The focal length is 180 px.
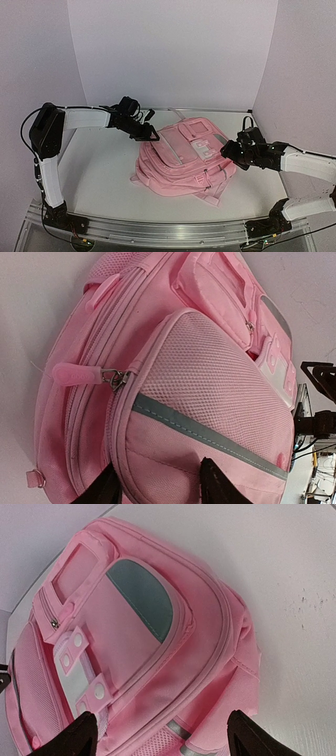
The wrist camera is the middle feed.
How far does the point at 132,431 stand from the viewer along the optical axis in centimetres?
7.7

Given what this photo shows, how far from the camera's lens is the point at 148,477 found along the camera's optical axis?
74 millimetres

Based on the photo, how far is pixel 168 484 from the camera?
0.077 m

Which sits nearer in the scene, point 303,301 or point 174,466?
point 174,466

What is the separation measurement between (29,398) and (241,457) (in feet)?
0.636

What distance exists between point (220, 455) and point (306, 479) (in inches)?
37.57

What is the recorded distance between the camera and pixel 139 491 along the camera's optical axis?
70 mm

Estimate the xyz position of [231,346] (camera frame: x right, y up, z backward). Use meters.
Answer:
(0.047, 0.023, -0.128)

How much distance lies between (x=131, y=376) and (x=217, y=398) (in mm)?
52

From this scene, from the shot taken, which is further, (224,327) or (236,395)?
(224,327)

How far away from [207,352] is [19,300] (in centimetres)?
20.4

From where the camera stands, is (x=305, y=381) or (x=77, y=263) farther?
(x=305, y=381)

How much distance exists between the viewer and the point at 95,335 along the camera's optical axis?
102 mm

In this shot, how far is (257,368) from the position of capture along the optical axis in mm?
154

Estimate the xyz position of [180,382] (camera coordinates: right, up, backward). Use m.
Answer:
(0.007, -0.002, -0.094)

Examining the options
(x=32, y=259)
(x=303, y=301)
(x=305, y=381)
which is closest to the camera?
(x=32, y=259)

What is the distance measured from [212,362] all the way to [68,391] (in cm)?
8.8

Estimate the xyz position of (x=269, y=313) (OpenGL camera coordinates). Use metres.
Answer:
(0.159, 0.099, -0.240)

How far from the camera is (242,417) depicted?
0.119 meters

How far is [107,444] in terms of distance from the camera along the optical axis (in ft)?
0.250

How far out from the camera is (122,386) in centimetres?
8.5

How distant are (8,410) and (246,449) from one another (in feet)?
0.703

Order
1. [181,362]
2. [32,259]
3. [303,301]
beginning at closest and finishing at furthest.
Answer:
[181,362] → [32,259] → [303,301]
